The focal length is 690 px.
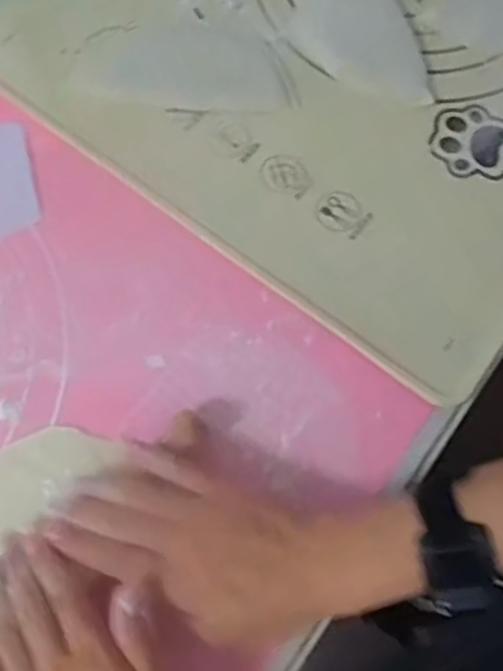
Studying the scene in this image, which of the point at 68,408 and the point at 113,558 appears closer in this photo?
the point at 113,558

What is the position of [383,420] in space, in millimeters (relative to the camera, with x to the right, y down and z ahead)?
(88, 57, 465)

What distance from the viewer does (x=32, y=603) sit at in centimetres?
37.2

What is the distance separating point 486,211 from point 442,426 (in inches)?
7.13

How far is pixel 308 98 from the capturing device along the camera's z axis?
0.556m

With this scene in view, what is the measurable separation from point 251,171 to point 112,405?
0.691 ft

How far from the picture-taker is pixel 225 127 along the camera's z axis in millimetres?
544

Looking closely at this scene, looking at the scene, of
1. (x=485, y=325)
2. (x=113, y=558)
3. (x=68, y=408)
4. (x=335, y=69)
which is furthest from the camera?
(x=335, y=69)

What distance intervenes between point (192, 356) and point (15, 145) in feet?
0.719

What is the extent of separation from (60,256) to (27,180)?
0.230 feet

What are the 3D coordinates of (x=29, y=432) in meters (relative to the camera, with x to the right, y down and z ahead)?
(-0.145, 0.063, 0.447)

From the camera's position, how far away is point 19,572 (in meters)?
0.382

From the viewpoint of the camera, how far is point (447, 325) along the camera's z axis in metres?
0.498

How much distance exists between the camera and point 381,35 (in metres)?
0.574

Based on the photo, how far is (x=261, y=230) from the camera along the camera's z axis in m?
0.514

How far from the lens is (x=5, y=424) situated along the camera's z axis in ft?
1.469

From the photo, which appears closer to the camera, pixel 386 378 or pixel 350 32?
pixel 386 378

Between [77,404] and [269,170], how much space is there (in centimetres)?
23.1

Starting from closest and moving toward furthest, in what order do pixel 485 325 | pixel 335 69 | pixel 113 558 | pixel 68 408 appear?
pixel 113 558, pixel 68 408, pixel 485 325, pixel 335 69

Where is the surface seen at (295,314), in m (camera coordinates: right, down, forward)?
(0.031, -0.015, 0.489)

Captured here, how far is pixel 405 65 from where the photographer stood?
22.28 inches

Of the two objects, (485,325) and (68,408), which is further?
(485,325)

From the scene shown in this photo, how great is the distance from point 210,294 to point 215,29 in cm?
24.6
